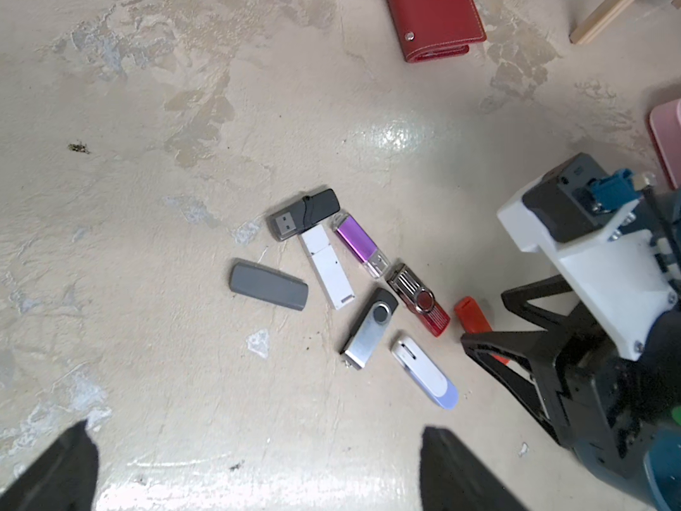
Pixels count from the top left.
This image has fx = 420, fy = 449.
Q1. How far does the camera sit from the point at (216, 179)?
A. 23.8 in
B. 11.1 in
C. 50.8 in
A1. B. 11.1 in

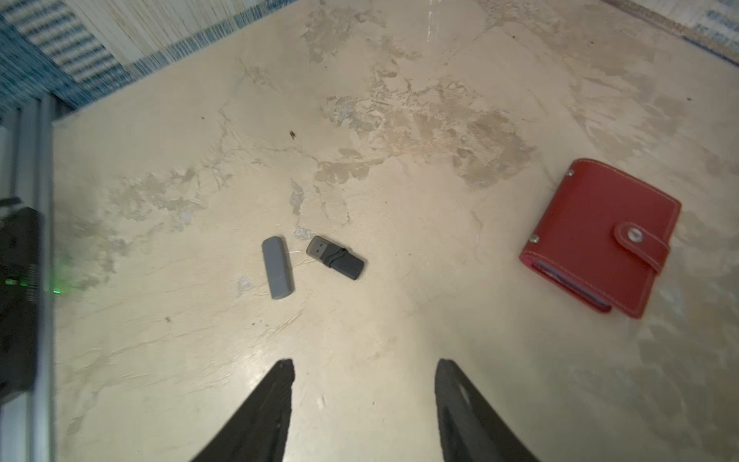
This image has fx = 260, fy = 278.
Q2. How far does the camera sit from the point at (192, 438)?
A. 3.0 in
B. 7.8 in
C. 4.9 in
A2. B. 7.8 in

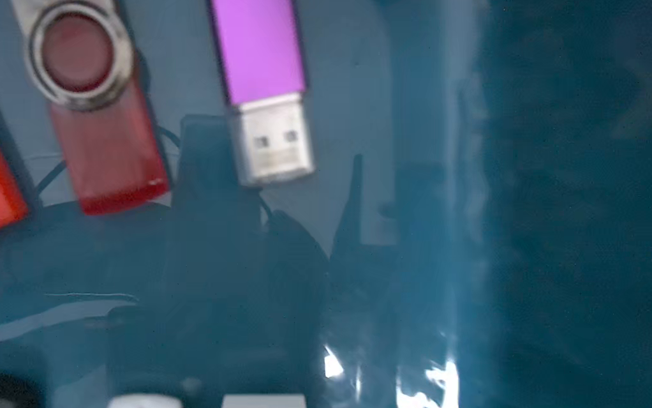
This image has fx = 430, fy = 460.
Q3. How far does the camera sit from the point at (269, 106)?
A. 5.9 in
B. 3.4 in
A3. B. 3.4 in

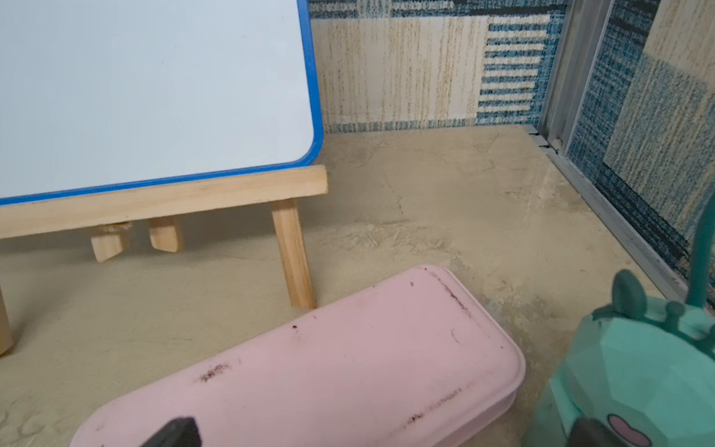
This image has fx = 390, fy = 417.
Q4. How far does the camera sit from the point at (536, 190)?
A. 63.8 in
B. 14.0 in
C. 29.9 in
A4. B. 14.0 in

